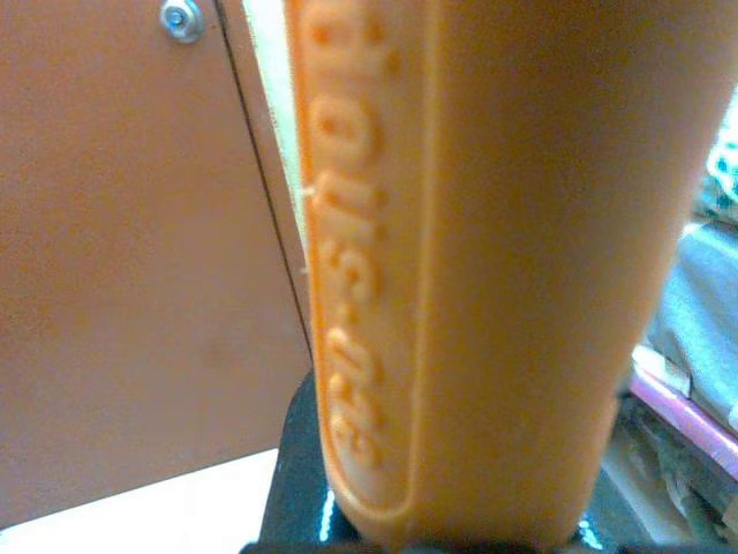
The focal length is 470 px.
i need the depth for point x=226, y=58
Give it in millimeters. Tell me briefly.
Estimated at 677 millimetres.
Is point x=694, y=409 further away from the camera than point x=381, y=203? Write 1 for yes and 0 for no.
1
Is point x=641, y=82 more than 60 millimetres from where the picture was taken? Write 1 for yes and 0 for no.
0
How far does point x=392, y=486 lie from the point of view of this shot? Give it in millimeters. Tell me briefly.
About 63 millimetres.
What's the distance from my viewpoint to point x=667, y=319? Give it in millimeters. Answer in a sentence.
The depth is 637 millimetres.
Estimate the camera's range to point x=482, y=89. Give it in millimeters. Tell me briefly.
40 millimetres or so.
